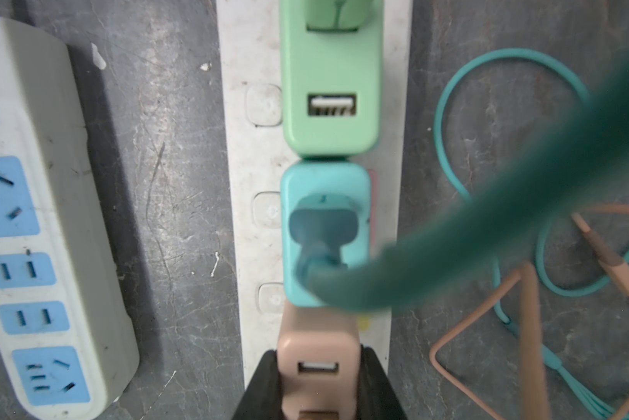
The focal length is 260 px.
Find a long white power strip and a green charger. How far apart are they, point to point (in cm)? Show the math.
Long white power strip: at (30, 227), depth: about 12.0 cm
Green charger: at (330, 15), depth: about 5.4 cm
Difference in the image plane: about 14.4 cm
Depth difference = 12.0 - 5.4 = 6.6 cm
Straight-line distance = sqrt(difference in the image plane^2 + depth difference^2) = sqrt(14.4^2 + 6.6^2) = 15.8 cm
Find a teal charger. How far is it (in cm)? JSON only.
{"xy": [325, 188], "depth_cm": 7.0}
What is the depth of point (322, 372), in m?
0.078
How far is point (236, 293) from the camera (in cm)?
16.0
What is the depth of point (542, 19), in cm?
12.9
